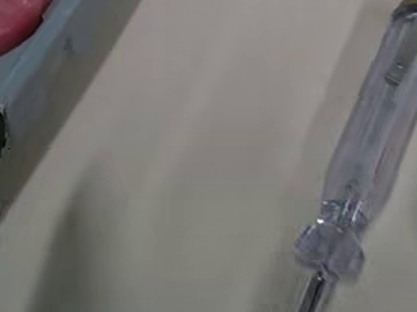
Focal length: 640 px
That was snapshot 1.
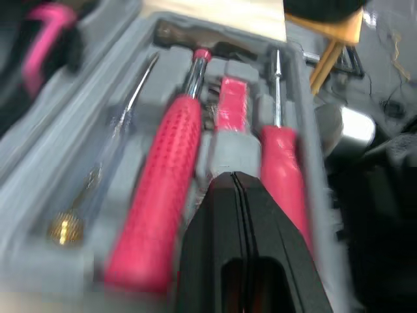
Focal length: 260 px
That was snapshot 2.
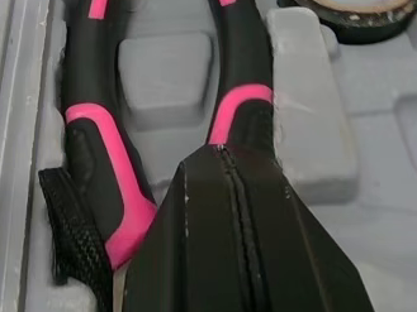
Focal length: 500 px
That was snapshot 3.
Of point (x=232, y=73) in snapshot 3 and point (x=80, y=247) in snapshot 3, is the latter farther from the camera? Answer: nope
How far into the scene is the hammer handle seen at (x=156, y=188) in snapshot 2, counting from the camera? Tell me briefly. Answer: Approximately 10.7 cm.
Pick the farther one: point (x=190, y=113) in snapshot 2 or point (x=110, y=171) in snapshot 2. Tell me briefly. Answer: Point (x=190, y=113) in snapshot 2, by depth.
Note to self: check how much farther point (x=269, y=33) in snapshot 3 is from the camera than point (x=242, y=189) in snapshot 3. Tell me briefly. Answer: My estimate is 5.7 cm.
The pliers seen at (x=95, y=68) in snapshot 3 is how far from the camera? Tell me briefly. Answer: It's 12.2 cm away.
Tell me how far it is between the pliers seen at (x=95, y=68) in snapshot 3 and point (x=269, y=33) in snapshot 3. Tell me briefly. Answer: Around 4.6 cm.
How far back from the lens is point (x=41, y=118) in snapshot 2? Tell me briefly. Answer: About 12.1 cm from the camera.
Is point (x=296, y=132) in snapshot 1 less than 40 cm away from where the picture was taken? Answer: yep
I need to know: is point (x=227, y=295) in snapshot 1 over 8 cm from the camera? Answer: yep
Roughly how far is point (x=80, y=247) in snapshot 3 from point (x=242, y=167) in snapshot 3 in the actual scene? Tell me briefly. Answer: Looks like 3.9 cm.
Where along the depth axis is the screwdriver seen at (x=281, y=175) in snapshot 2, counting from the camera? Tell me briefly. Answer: Approximately 12.4 cm.
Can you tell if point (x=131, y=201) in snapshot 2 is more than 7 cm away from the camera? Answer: yep
